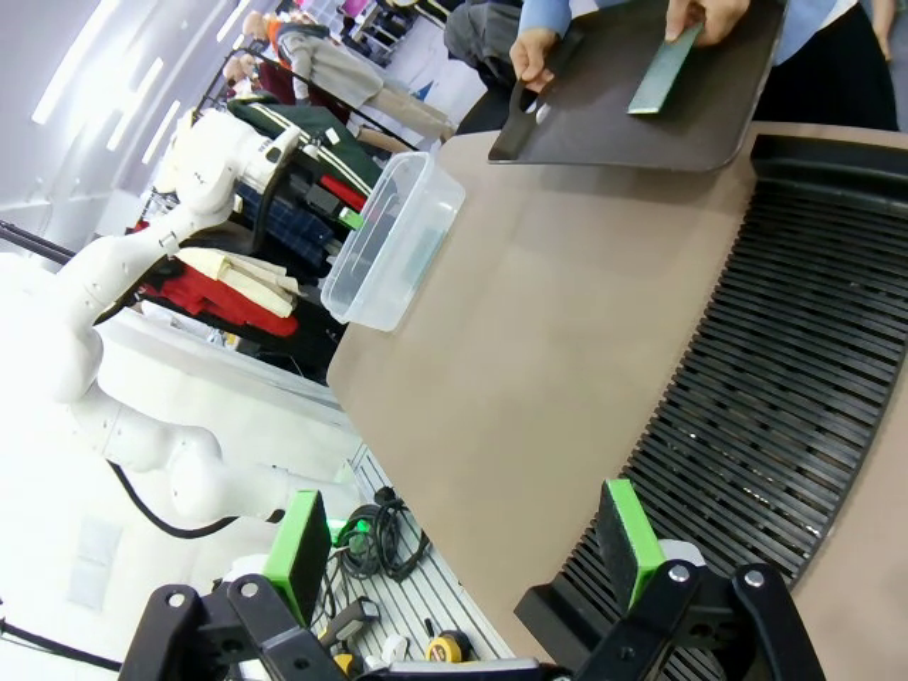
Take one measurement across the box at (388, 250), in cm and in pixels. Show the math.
Real span ≈ 29.9 cm
Endpoints: (351, 321), (436, 163)
Span in the image = √((436 − 351)² + (321 − 163)²) = 179 px
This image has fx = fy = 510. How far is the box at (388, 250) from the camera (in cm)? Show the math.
Depth = focal length × real span ÷ span in the image = 510 × 29.9 ÷ 179 = 85.2 cm
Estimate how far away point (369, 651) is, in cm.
82.9
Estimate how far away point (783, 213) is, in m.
0.364
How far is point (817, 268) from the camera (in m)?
0.326
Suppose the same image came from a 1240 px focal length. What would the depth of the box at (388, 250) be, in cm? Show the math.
Depth = focal length × real span ÷ span in the image = 1240 × 29.9 ÷ 179 = 207.1 cm
